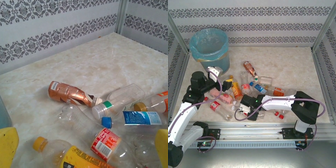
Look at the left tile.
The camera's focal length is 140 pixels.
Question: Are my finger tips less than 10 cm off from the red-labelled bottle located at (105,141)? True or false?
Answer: false

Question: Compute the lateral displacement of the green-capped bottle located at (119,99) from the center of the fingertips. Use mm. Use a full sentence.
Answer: The left-right offset of the green-capped bottle located at (119,99) with respect to the end effector is 92 mm to the right.

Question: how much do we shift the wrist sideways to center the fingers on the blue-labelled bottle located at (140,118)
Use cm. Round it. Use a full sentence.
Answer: Seen from the wrist camera, the blue-labelled bottle located at (140,118) is offset from the fingertips by 13 cm to the right.

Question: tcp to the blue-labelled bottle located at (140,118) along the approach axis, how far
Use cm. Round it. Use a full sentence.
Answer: The approach-axis offset between the TCP and the blue-labelled bottle located at (140,118) is 20 cm.

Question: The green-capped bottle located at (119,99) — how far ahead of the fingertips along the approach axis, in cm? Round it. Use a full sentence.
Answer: Moving straight along its axis, the tool tip reaches the level of the green-capped bottle located at (119,99) after 26 cm.

